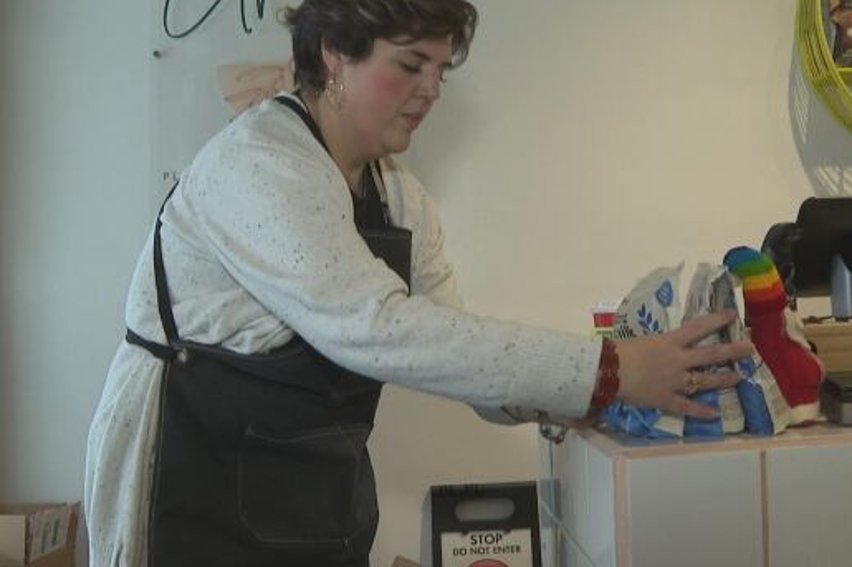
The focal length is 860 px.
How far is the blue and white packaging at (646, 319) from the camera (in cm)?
121.9
